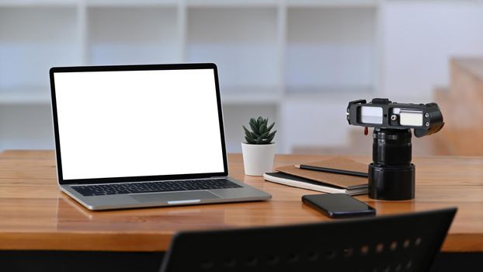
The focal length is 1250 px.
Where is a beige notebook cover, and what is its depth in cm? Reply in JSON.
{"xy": [330, 176], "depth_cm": 204.7}
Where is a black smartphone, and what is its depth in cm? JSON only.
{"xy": [338, 205], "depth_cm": 185.9}
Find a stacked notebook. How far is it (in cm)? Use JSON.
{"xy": [323, 176], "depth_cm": 203.7}
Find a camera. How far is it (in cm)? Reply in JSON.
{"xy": [394, 142], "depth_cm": 192.5}
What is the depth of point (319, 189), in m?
1.994
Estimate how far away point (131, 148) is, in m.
2.043
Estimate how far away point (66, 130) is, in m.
2.022
